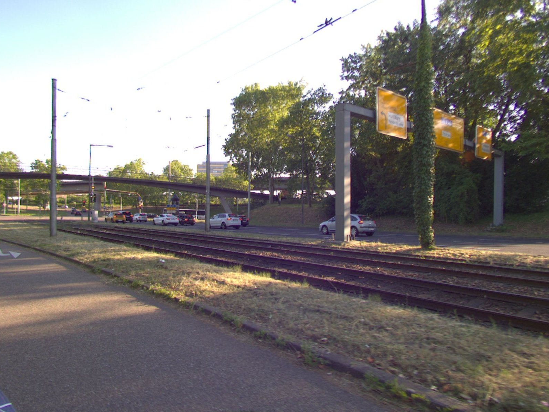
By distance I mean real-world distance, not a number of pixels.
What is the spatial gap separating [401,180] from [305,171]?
12380 millimetres

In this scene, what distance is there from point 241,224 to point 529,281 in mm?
24820

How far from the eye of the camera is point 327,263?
10344mm

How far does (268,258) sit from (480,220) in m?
24.8

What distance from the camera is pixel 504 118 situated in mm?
37737

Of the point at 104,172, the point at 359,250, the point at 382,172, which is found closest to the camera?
the point at 359,250

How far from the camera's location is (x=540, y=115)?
32308 mm

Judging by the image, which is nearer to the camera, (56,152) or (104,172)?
(56,152)

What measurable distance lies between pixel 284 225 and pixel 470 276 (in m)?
35.3

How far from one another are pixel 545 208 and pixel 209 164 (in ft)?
85.4

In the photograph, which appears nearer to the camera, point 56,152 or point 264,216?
point 56,152

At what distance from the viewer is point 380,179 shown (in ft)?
125

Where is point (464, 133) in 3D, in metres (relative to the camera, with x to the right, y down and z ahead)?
(11.53, -4.29, 21.84)

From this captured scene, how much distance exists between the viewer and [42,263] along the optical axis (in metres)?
9.71

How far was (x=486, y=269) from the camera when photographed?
30.5 ft

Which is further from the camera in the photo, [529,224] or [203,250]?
[529,224]

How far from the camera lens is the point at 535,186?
97.5ft

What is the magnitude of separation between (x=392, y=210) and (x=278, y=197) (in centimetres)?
2812

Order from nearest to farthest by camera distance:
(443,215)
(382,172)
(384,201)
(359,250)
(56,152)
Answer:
(359,250), (56,152), (443,215), (384,201), (382,172)

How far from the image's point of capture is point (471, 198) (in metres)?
29.4

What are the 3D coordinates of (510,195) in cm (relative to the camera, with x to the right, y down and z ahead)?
(1863, -83, 2873)

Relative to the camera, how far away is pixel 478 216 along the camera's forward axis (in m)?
29.3

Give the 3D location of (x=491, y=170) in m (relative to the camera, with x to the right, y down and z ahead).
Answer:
(18.32, -2.92, 30.56)
